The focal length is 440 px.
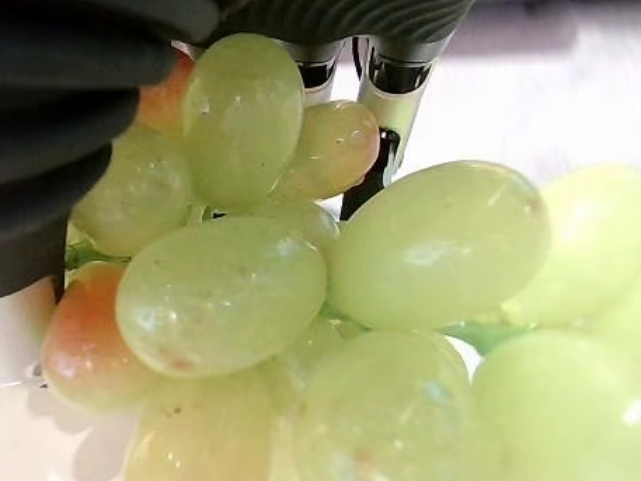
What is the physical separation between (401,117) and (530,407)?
0.087 m

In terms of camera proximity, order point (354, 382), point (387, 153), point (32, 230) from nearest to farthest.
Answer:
point (32, 230)
point (354, 382)
point (387, 153)

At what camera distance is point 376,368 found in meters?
0.084

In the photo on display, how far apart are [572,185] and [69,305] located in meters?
0.119

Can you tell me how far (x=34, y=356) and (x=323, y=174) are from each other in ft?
0.247

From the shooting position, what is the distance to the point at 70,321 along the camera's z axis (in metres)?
0.076

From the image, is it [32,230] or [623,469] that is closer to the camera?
[32,230]

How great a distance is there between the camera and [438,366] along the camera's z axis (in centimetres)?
8.5

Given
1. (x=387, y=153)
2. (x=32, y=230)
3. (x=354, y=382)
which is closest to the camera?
(x=32, y=230)

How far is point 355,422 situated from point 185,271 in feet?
0.130

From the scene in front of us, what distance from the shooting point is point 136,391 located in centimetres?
8.1

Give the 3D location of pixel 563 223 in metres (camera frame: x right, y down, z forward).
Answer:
(0.055, -0.003, 0.113)

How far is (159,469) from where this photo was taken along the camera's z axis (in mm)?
75

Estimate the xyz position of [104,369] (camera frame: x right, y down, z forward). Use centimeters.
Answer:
(-4.0, 2.4, 7.6)

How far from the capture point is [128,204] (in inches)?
3.24

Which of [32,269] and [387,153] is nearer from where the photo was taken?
[32,269]

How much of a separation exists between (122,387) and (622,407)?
0.094 m

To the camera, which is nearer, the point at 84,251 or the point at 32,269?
the point at 32,269

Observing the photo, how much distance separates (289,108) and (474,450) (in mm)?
74

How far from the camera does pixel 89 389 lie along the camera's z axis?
7.8 centimetres

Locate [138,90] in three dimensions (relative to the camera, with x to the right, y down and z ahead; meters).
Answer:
(-0.028, -0.023, 0.067)

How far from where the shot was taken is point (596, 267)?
11.6 centimetres

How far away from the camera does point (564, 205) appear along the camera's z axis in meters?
0.115
